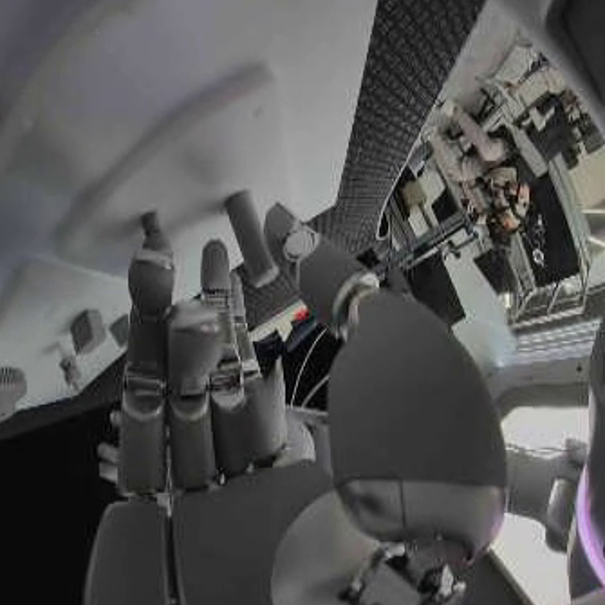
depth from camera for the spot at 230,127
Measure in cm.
It's roughly 8.8 centimetres from the lens.
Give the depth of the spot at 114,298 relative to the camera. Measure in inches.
That's 5.3 inches.
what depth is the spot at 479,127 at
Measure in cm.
The camera is 165.3 centimetres from the spot at 479,127.
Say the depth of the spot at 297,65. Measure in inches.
Looks like 3.3 inches.
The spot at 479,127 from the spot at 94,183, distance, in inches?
Around 103.4 inches, point to point.
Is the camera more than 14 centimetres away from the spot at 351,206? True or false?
true
